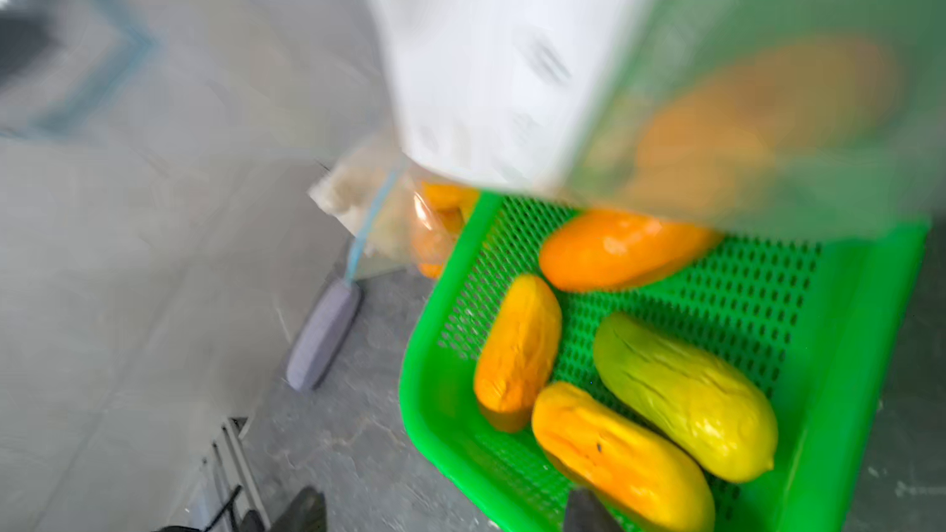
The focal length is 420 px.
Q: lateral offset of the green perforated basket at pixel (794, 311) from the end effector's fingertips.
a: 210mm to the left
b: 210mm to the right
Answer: b
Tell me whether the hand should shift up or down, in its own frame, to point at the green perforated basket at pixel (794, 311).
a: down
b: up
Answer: a
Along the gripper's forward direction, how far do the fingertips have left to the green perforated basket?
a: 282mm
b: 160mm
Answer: b
